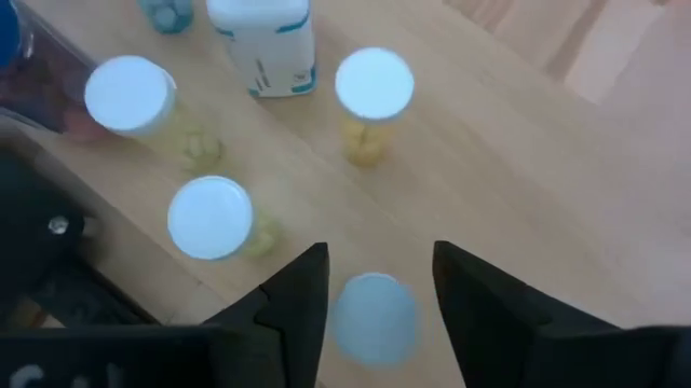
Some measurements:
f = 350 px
1. Give me the range from the camera to the white cap at column 209, row 210.
1. 234mm
2. 512mm
3. 49mm
4. 107mm
4
2. The white cap at column 209, row 210 width?
1. 26mm
2. 7mm
3. 51mm
4. 13mm
1
3. How far from the camera would you say the pale yellow bottle at column 135, row 107 is?
1. 73mm
2. 112mm
2
